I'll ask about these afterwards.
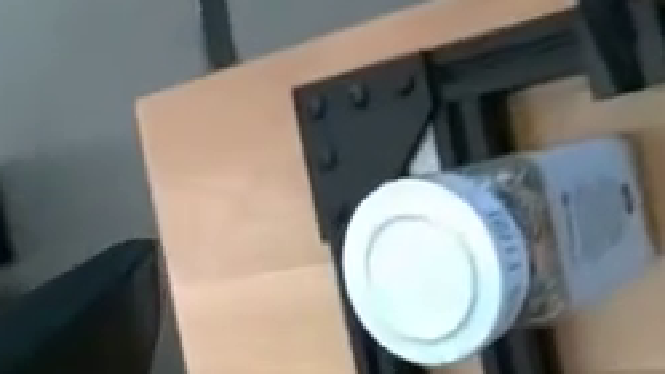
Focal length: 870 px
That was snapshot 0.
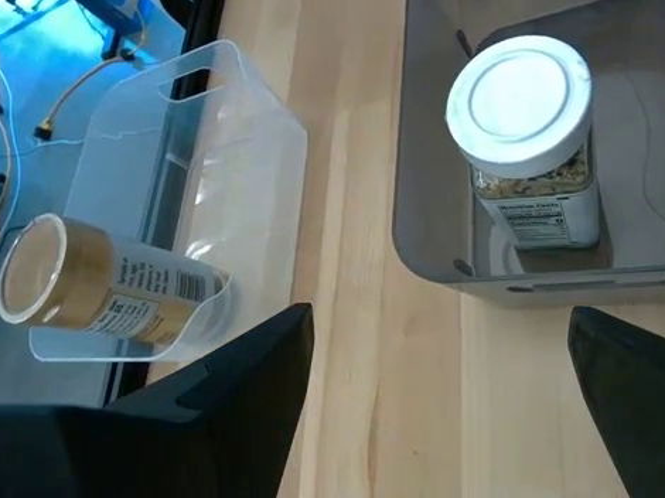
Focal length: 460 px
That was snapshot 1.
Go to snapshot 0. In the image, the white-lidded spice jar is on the right.
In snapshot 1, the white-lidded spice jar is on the right.
